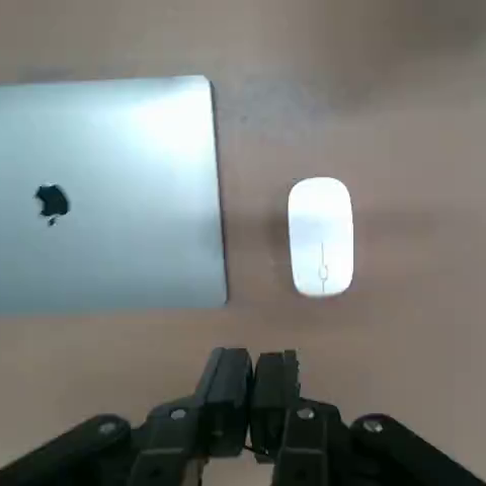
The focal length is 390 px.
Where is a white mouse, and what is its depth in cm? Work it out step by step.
Location: (320, 213)
Opposite edges: (318, 177), (324, 295)
Span in pixels = √((324 − 318)² + (295 − 177)²) = 118 px
Physical span ≈ 11.3 cm
Distance from the camera = focal length × physical span / span in pixels = 390 × 11.3 / 118 = 37.3 cm
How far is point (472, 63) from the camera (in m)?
0.345
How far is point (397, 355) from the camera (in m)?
0.404
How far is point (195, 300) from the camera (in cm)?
38.2
